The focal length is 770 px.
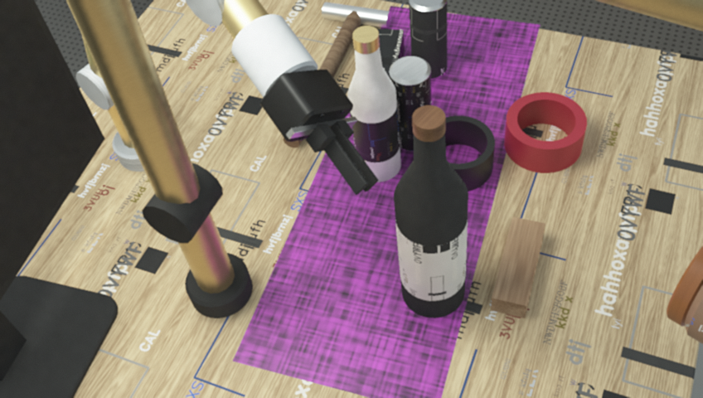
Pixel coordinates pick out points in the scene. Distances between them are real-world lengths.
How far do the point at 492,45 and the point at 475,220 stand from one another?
339mm

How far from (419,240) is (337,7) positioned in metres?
0.583

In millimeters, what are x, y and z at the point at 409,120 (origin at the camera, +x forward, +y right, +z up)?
(1023, 77, 104)

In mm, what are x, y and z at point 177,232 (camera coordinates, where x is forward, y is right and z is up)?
(805, -181, -35)

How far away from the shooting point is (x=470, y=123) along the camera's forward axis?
103.5cm

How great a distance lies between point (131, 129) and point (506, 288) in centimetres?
45.8

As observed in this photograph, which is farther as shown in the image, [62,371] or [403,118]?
[403,118]

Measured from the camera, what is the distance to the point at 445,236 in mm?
785

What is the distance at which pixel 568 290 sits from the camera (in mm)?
918

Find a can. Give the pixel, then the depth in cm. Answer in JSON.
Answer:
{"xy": [410, 94], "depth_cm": 98.5}

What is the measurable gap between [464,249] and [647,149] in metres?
0.361

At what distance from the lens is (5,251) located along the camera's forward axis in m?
0.857

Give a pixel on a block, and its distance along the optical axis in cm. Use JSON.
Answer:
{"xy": [518, 267], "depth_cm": 91.2}

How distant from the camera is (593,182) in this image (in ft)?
3.324

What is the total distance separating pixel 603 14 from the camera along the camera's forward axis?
256.6 centimetres

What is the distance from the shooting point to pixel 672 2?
1.267 ft

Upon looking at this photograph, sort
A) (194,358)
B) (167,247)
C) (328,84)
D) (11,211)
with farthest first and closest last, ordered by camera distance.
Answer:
1. (167,247)
2. (194,358)
3. (11,211)
4. (328,84)

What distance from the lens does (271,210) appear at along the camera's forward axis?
103.7 centimetres

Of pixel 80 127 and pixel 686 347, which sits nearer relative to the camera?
pixel 686 347
